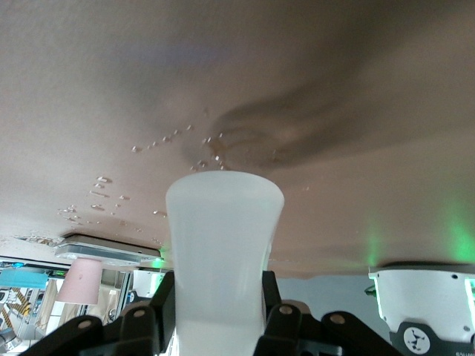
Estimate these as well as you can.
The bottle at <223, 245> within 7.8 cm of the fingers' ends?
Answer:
Yes.
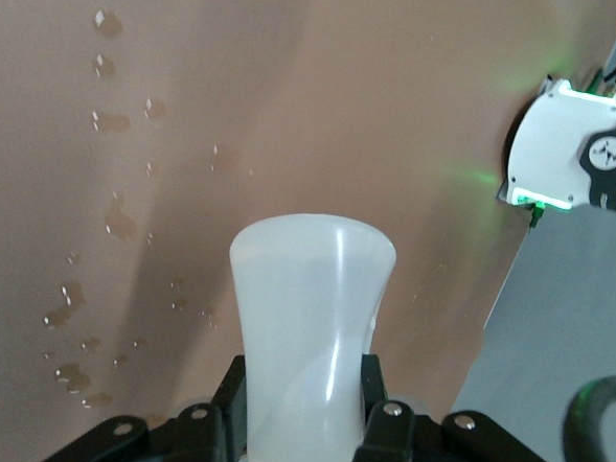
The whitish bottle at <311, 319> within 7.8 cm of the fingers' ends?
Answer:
Yes.
